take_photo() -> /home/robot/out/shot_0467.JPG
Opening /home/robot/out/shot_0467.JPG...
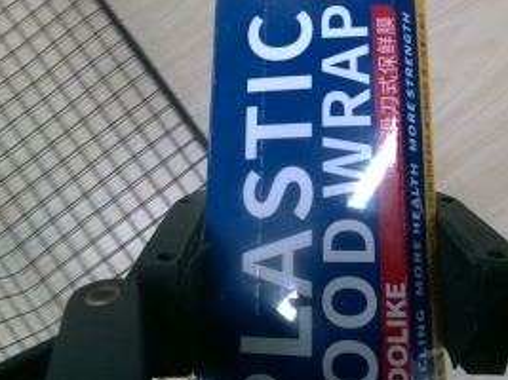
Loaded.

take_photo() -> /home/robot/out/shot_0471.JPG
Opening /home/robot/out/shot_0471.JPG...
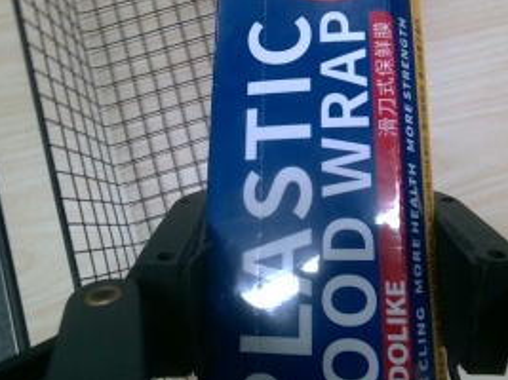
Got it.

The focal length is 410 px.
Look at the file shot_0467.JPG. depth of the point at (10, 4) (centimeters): 26.5
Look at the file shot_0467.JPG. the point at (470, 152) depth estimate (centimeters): 24.0
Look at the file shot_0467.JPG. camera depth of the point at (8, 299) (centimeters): 25.2
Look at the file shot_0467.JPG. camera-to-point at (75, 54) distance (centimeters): 26.0
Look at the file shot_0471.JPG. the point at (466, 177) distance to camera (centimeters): 24.5
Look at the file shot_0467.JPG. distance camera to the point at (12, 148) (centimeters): 25.9
